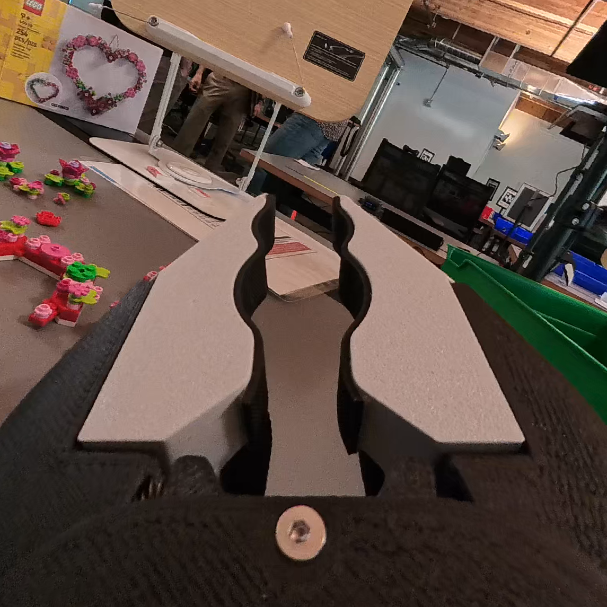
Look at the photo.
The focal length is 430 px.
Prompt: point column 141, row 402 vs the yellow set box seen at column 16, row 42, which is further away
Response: the yellow set box seen at column 16, row 42

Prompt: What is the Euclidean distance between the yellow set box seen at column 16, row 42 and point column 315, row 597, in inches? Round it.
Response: 26 in

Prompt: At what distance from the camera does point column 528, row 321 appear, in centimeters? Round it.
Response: 27 cm

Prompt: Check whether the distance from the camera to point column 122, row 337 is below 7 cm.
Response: no

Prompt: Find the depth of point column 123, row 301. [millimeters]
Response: 92 mm

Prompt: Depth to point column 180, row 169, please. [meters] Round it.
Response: 0.54 m

